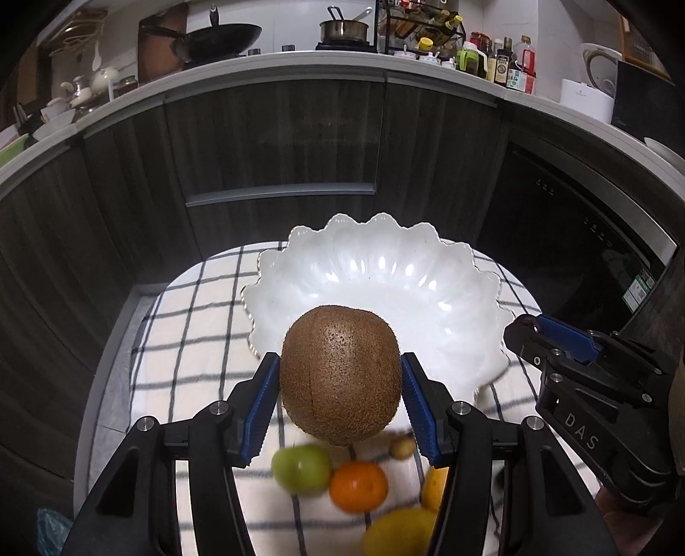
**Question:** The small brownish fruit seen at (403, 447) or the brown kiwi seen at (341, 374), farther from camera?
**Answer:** small brownish fruit

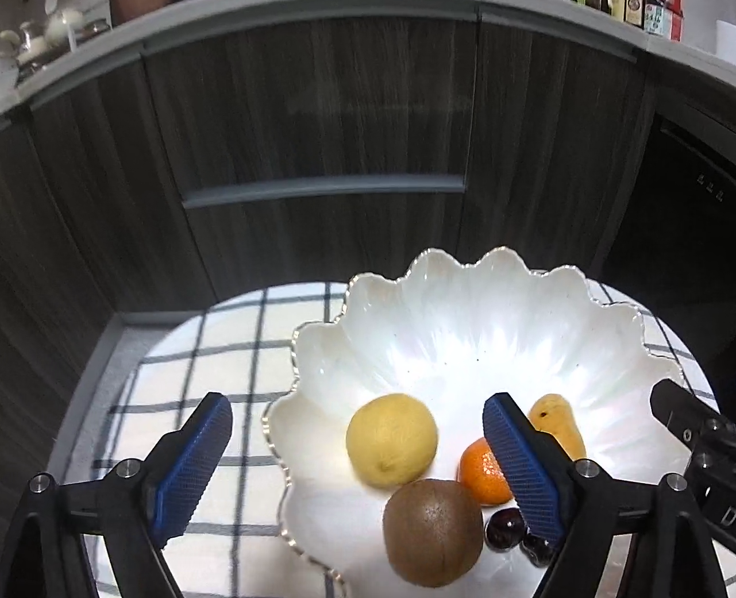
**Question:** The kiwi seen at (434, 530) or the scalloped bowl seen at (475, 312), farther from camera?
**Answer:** scalloped bowl

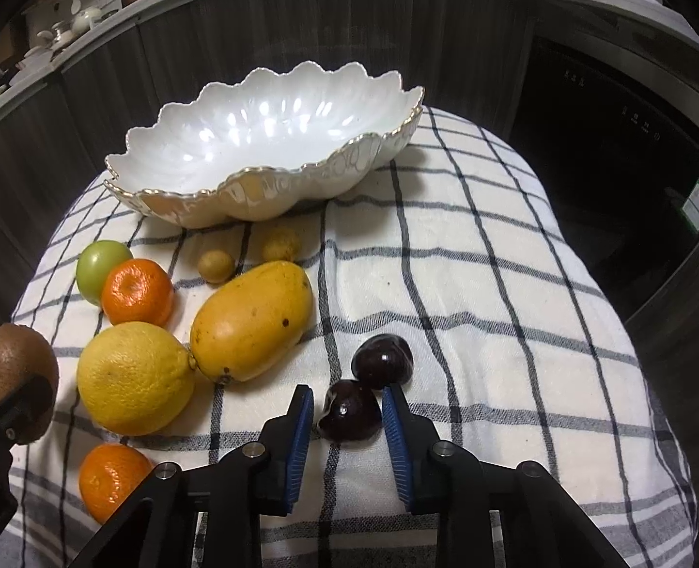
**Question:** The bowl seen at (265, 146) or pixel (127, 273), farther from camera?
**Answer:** bowl seen at (265, 146)

